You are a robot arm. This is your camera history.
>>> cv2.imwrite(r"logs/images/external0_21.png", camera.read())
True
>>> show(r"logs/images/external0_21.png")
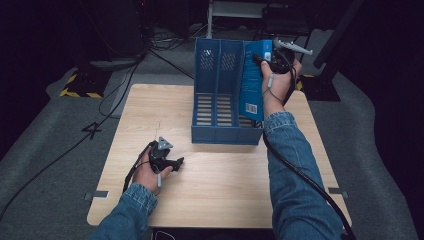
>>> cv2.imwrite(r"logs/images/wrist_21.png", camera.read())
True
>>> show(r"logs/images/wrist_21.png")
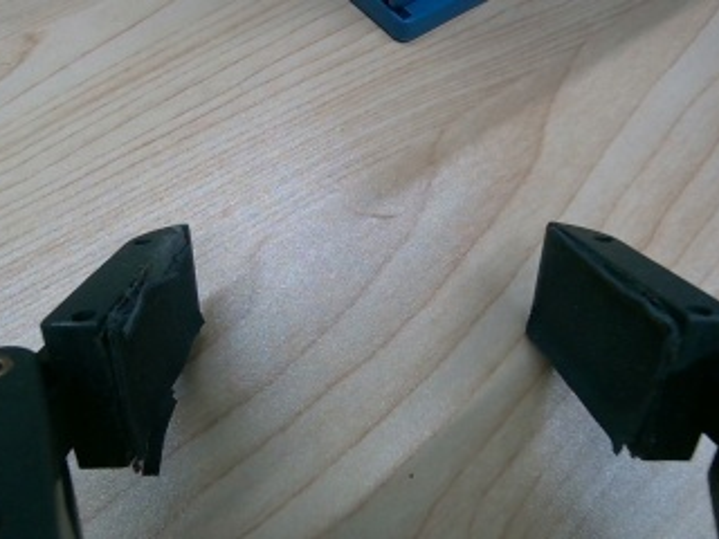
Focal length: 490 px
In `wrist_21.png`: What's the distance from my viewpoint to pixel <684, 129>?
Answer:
About 13.4 cm.
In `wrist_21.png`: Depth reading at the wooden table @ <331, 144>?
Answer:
Somewhere near 12.6 cm.
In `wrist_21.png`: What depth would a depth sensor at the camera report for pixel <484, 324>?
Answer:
10.8 cm, roughly.
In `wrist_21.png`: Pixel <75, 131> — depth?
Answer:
It's 12.4 cm away.
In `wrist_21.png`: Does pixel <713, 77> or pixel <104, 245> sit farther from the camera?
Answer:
The farther one is pixel <713, 77>.
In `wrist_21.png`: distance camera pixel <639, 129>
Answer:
About 13.3 cm.
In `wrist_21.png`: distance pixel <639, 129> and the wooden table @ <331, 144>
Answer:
About 8.2 cm apart.
